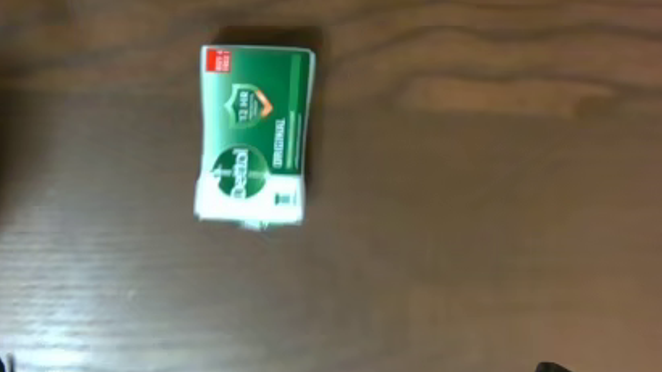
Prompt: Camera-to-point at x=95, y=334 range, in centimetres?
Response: 28.6 centimeters

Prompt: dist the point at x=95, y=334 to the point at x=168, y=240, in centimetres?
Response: 7.1 centimeters

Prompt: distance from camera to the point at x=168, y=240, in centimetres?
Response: 28.5 centimeters

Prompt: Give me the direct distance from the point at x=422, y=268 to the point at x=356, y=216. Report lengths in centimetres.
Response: 5.0 centimeters

